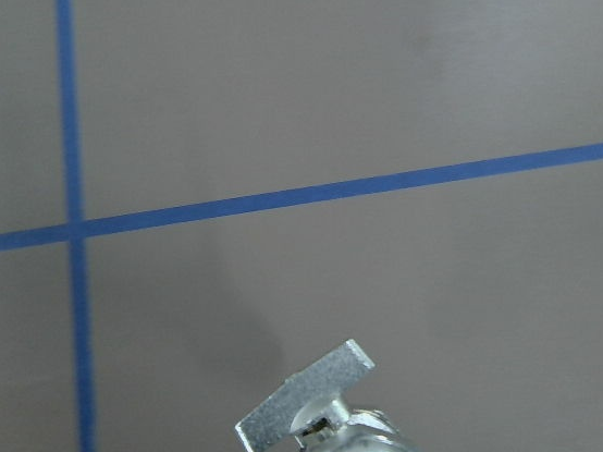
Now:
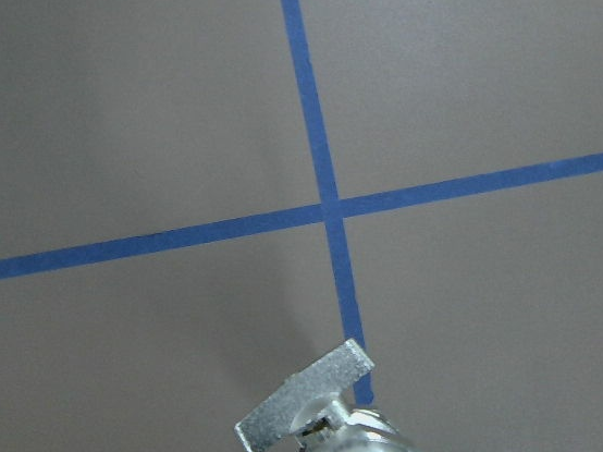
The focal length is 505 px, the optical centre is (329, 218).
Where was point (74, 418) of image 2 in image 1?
[512, 300]
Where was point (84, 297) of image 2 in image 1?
[512, 200]
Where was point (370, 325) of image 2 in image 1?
out of view
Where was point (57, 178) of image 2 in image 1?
[482, 101]
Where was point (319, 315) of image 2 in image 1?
out of view
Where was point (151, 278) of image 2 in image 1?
[566, 185]
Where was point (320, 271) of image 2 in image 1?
out of view
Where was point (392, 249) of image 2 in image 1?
out of view
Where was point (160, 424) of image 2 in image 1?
[584, 306]
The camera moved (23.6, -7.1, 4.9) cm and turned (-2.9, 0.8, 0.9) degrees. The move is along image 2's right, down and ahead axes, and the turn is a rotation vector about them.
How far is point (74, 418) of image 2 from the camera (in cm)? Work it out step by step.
In image 1: (512, 300)
Lens distortion: small
Without the rotation = (512, 300) rotated by (2.9, -0.8, -0.9) degrees = (504, 271)
Shift in x = 504 - 74 = 430 px
Pixels from centre = 504 - 329 = 175 px
Depth = (focal length * move right - pixels from centre * move ahead) / shift = (505 * 23.6 - 175 * 4.9) / 430 = (11918 - 857.5) / 430 = 11060.5 / 430 = 25.7 cm
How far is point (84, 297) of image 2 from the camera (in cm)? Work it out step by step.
In image 1: (512, 200)
Lens distortion: small
Without the rotation = (512, 200) rotated by (2.9, -0.8, -0.9) degrees = (504, 172)
Shift in x = 504 - 84 = 420 px
Pixels from centre = 504 - 329 = 175 px
Depth = (focal length * move right - pixels from centre * move ahead) / shift = (505 * 23.6 - 175 * 4.9) / 420 = (11918 - 857.5) / 420 = 11060.5 / 420 = 26.3 cm
